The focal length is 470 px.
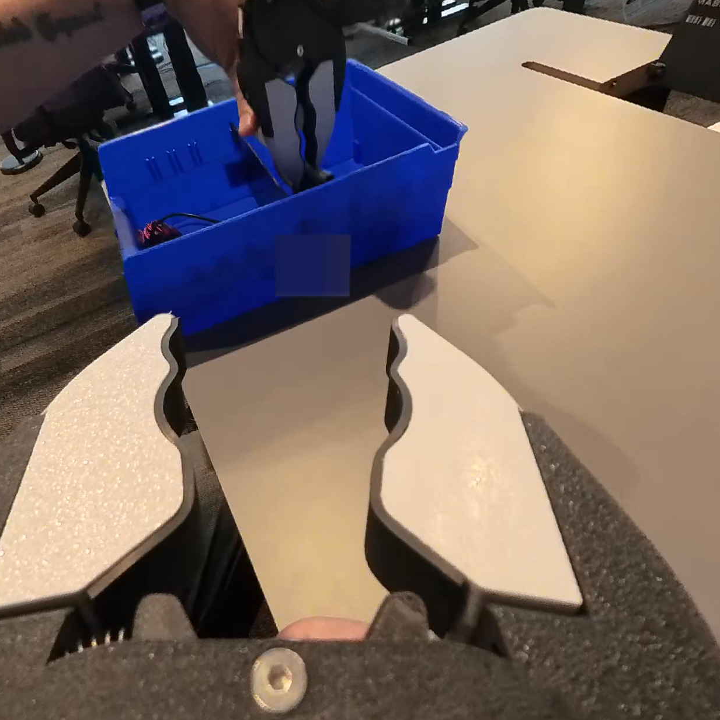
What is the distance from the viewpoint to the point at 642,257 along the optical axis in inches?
16.48

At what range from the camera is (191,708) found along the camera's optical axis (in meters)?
0.05

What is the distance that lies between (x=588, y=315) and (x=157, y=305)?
1.090 ft

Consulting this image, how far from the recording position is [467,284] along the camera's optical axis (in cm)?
41.5

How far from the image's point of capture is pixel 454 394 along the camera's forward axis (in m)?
0.10

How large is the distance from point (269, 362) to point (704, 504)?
284mm

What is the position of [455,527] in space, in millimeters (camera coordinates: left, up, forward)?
(-13, -24, 73)

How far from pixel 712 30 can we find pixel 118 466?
0.79 m

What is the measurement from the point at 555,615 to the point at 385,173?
0.35 m

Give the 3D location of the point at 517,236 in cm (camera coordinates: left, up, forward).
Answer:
(-13.6, 11.4, 44.9)

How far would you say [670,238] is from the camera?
1.413 feet

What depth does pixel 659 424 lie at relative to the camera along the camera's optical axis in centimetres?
32.4

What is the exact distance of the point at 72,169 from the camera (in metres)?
2.02

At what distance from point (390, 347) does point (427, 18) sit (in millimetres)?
3647

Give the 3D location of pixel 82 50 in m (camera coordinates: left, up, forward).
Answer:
(0.206, 0.229, 0.312)

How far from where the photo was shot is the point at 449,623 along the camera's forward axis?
0.07 meters

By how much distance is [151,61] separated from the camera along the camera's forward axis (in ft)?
7.46
